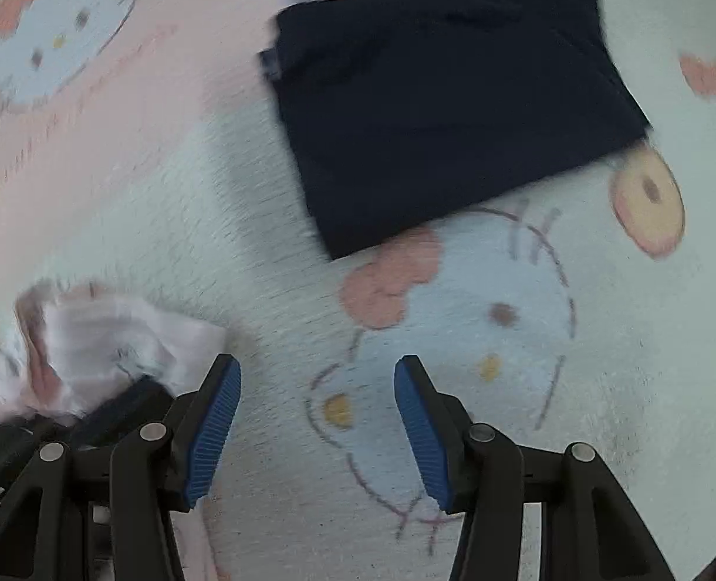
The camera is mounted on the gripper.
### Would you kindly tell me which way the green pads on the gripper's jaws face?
The pads are blue, not green; they face each other.

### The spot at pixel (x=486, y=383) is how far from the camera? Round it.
13 cm.

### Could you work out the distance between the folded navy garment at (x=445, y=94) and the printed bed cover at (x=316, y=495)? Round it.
18 cm.

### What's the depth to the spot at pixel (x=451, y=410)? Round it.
9 cm.

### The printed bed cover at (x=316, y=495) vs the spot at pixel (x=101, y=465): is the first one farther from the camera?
Yes.

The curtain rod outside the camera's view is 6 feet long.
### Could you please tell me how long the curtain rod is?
The curtain rod is 6 feet long.

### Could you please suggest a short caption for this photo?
Gripper above cloths on a cartoon-print sheet

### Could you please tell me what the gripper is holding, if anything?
Nothing; its jaws are open and empty.

